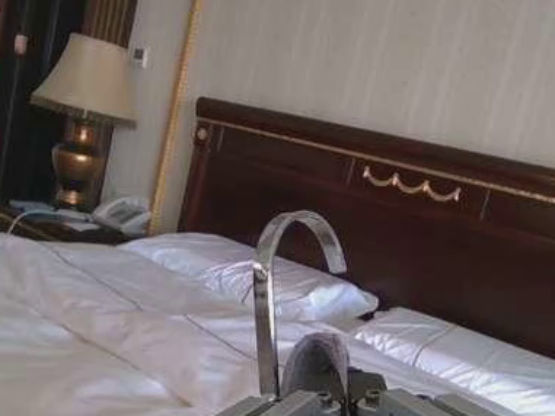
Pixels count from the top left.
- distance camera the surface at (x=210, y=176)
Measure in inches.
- 94.8 in
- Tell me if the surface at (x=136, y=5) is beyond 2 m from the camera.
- Yes
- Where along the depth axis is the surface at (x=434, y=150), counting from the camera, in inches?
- 73.1 in
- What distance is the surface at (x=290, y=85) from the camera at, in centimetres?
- 225.8 cm
